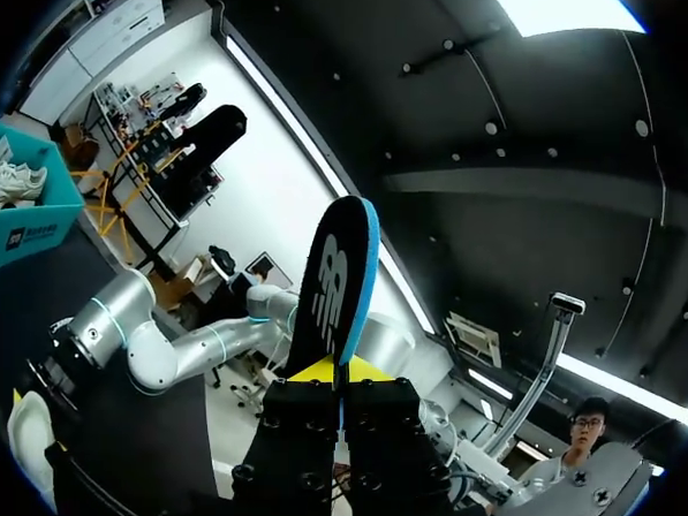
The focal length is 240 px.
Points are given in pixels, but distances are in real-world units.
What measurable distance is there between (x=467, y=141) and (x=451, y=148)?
24.3 centimetres

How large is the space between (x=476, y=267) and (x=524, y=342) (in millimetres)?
1537

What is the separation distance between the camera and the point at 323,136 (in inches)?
112.02

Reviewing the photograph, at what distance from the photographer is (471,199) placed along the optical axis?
2.568 meters

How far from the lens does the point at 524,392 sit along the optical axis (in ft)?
10.046

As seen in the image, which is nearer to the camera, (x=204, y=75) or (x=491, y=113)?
(x=491, y=113)

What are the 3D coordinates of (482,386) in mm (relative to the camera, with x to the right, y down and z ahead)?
(3144, 2891, 4307)

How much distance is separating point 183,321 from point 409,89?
3.552m

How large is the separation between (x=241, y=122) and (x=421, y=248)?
3.090 meters

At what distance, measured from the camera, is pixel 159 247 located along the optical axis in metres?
2.327

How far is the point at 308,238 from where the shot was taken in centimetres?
336.4

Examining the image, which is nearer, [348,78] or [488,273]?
[348,78]

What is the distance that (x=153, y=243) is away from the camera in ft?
7.859

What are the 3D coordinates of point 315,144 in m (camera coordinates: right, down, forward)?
(-0.354, -1.407, 2.774)

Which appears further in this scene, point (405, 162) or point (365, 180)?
point (365, 180)

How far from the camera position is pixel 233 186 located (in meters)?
2.755

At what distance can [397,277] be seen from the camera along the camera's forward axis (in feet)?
12.535
